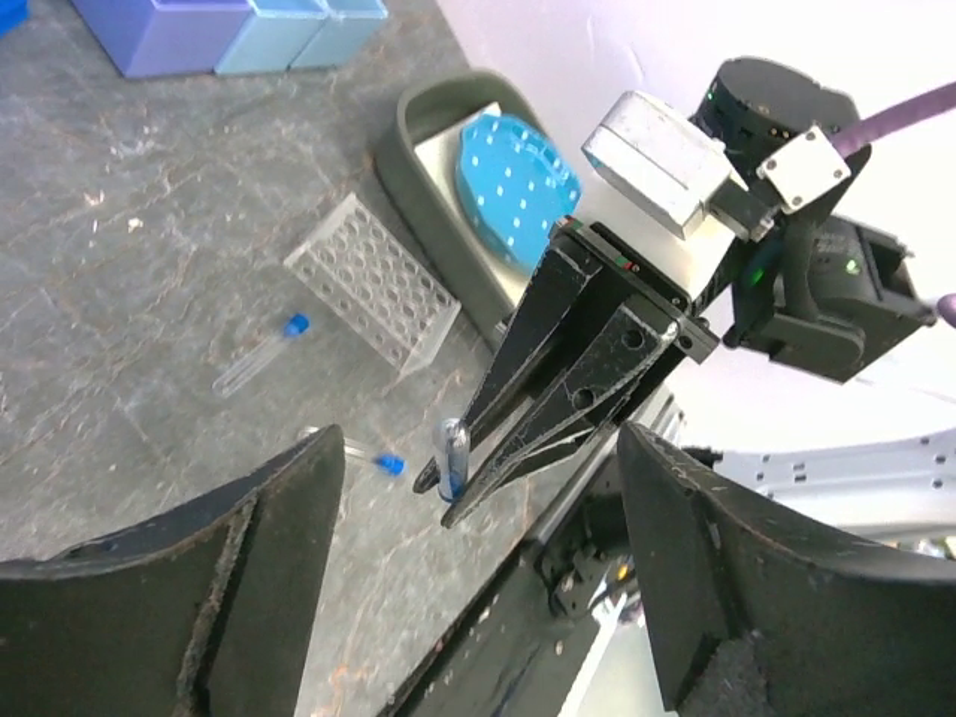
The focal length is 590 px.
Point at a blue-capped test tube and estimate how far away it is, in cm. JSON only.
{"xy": [266, 351], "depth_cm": 40.4}
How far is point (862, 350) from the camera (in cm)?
28.5
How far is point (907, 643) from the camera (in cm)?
5.2
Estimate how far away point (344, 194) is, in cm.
50.7
